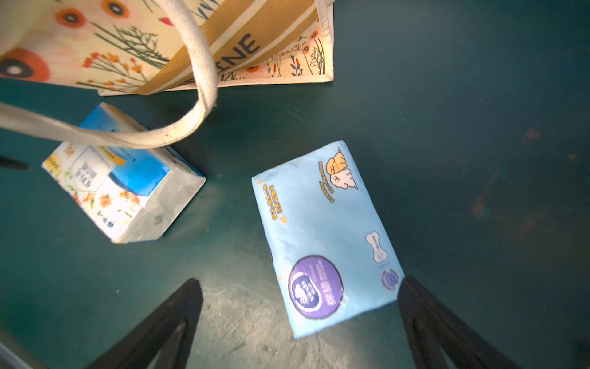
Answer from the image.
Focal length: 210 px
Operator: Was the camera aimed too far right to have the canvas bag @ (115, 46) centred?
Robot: yes
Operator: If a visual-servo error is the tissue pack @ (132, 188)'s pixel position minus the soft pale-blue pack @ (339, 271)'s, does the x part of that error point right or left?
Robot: left
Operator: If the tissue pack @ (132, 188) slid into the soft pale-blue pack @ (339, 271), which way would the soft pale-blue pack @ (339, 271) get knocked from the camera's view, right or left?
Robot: right
